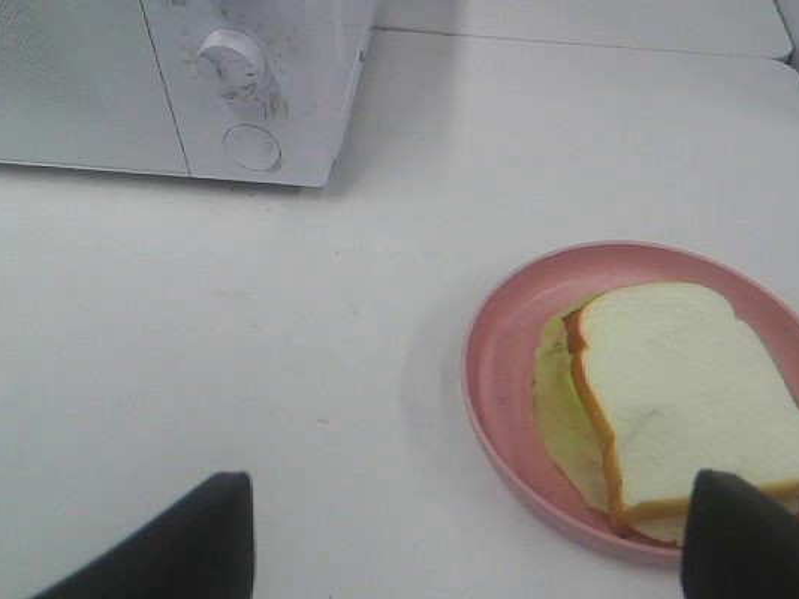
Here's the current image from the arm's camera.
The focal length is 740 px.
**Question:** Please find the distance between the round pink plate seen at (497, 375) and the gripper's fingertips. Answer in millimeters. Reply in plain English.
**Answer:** Distance is 311mm.

